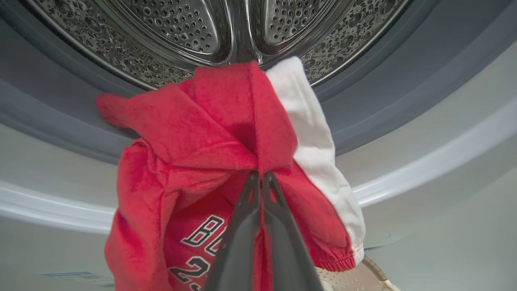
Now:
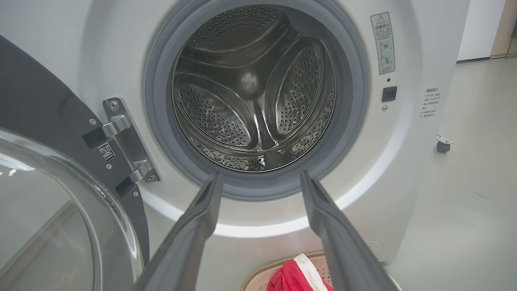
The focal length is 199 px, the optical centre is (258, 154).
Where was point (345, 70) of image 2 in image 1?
out of view
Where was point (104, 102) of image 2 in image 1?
out of view
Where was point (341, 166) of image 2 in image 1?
[415, 129]
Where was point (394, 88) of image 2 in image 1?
out of view
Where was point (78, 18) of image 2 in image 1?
out of view
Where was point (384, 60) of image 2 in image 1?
out of view
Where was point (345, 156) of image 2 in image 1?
[438, 108]
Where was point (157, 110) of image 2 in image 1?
out of view
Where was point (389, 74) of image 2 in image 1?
out of view
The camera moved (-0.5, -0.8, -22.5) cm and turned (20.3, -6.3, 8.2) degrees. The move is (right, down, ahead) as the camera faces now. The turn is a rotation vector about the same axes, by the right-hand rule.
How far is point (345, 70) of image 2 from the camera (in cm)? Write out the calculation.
Same point in image 1: out of view, so can't triangulate
Depth: about 28.7 cm
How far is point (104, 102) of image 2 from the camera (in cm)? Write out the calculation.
Same point in image 1: out of view, so can't triangulate
Depth: about 26.2 cm
